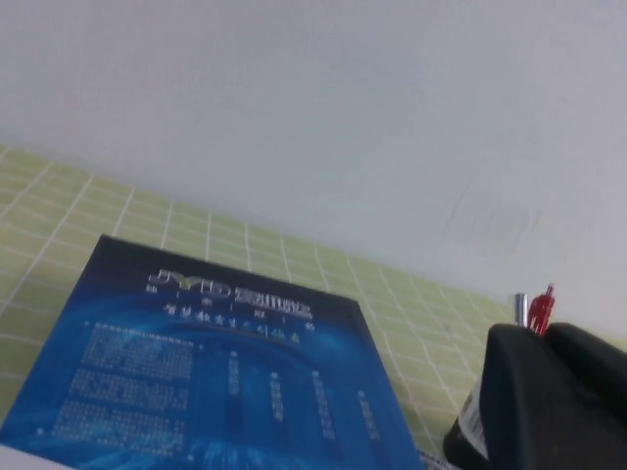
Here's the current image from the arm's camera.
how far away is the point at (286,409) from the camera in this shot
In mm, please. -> 336 millimeters.
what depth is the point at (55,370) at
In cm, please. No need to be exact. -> 30 centimeters.
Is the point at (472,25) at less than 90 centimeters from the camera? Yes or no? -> Yes.
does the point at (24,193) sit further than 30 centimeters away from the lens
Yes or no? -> Yes.
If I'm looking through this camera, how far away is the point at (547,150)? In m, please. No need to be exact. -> 0.81 meters.
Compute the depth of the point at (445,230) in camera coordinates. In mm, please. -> 837 millimeters.
